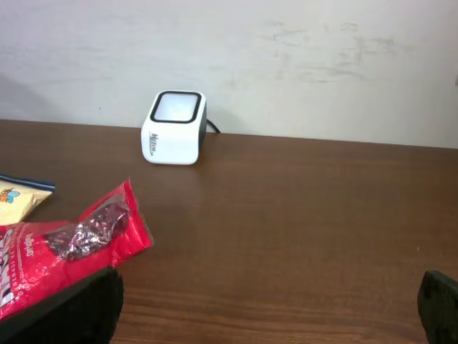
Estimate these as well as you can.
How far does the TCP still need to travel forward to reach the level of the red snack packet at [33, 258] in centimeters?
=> 14 centimetres
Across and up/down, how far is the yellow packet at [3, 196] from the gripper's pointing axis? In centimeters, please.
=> 29 centimetres left, 9 centimetres down
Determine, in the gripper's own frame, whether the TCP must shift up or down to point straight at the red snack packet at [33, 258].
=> down
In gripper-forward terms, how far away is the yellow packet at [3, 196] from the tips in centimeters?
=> 22 centimetres
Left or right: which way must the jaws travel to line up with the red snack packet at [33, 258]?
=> left
